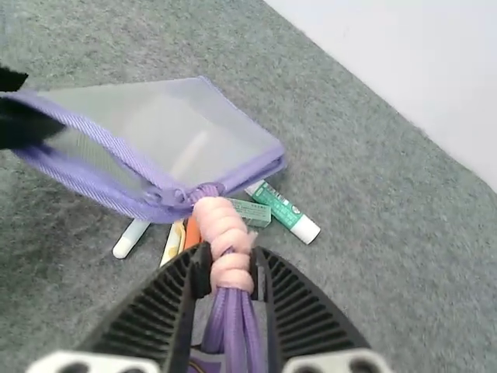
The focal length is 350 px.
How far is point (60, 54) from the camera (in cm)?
34.4
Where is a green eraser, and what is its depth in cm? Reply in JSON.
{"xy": [256, 214], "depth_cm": 31.2}
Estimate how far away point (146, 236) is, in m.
0.284
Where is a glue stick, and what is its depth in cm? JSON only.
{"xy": [289, 215], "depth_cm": 32.0}
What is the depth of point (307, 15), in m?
0.488
